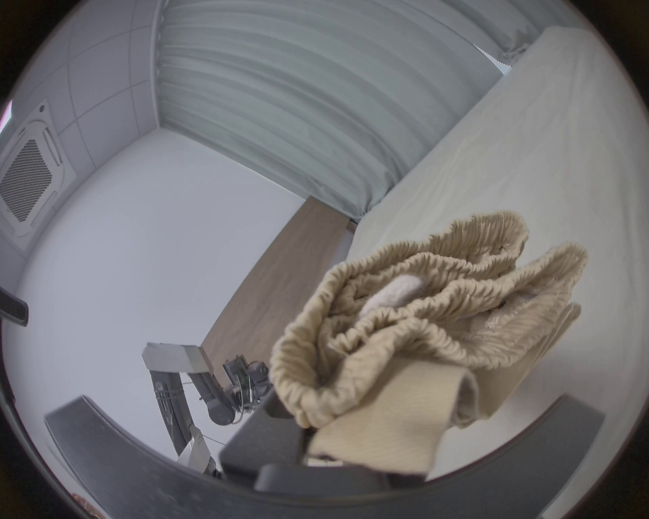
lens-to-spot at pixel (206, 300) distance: 0.864 metres
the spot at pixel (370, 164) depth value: 1.045 metres
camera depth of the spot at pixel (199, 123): 1.123 metres
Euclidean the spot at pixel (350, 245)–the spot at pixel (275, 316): 0.744 metres
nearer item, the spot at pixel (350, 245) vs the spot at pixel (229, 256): The spot at pixel (229, 256)
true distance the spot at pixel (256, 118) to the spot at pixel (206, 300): 1.292 metres
